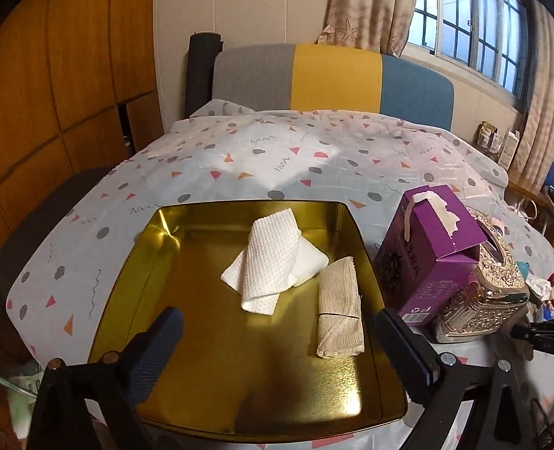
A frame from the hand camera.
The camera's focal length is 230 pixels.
Of the two, the spot at pixel (170, 420) and the bench at (318, 157), the one nearest the camera is the spot at pixel (170, 420).
The purple box at (428, 248) appears at a camera distance of 17 cm.
The rolled beige cloth at (339, 308) and the bench at (318, 157) sit about 42 cm from each other.
The depth of the rolled beige cloth at (339, 308) is 22 cm.
Between the folded white cloth at (270, 261) and the gold tray at (212, 399), the object deeper in the scene is the folded white cloth.
The estimated depth of the spot at pixel (433, 342) from the camera is 21 cm.
Straight-line distance, the gold tray at (212, 399) to the purple box at (428, 248): 24 cm.
In this photo, of the spot at pixel (128, 283) and the spot at pixel (327, 244), the more distant one is the spot at pixel (327, 244).
